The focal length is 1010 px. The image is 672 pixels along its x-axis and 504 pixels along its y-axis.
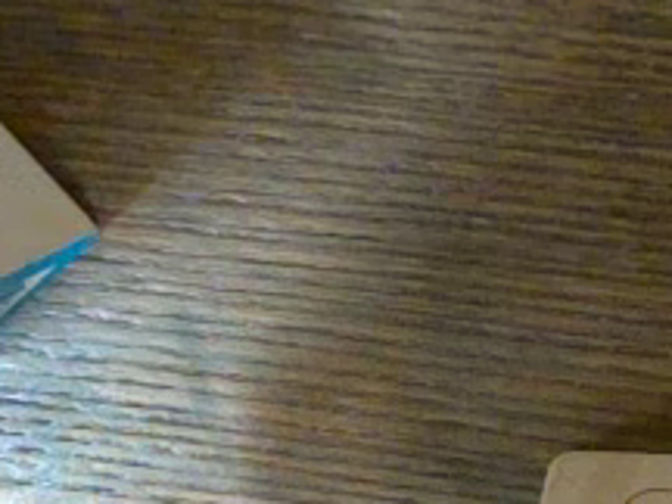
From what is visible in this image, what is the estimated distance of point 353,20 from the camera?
0.10m

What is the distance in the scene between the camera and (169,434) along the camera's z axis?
4.63 inches

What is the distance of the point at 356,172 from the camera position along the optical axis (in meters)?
0.10

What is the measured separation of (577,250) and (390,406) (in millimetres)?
26

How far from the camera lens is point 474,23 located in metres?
0.09

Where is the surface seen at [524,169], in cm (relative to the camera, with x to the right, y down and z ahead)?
(1.8, -0.8, 9.6)

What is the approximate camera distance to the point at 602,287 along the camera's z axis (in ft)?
0.32

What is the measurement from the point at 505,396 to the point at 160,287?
0.04m

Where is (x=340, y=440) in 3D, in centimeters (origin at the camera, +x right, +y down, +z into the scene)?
(0.1, 2.0, 11.1)

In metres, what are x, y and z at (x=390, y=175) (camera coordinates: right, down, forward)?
(0.006, -0.007, 0.101)

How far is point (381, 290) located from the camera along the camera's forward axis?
105 millimetres

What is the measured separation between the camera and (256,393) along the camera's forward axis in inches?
4.44

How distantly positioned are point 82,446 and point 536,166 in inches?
2.38

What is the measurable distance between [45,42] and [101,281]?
0.03 meters

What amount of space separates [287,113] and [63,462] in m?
0.05

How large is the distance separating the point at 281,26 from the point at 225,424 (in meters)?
0.04

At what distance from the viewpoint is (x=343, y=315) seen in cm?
10.7

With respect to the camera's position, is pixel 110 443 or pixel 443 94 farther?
pixel 110 443

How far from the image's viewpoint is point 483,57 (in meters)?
0.10
